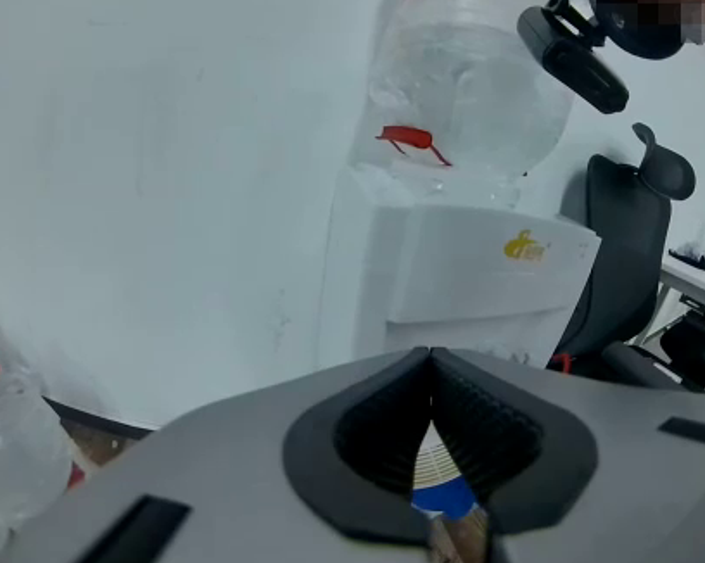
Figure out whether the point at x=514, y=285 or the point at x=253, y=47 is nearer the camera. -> the point at x=514, y=285
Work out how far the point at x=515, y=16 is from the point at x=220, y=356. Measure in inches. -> ~26.9 inches
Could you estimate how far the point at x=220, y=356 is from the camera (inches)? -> ~21.0 inches
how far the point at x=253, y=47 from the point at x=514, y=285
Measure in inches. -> ~17.7 inches
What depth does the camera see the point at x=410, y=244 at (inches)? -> ~6.8 inches
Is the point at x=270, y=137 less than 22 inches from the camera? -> yep
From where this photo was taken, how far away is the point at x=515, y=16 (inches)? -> ~4.5 inches
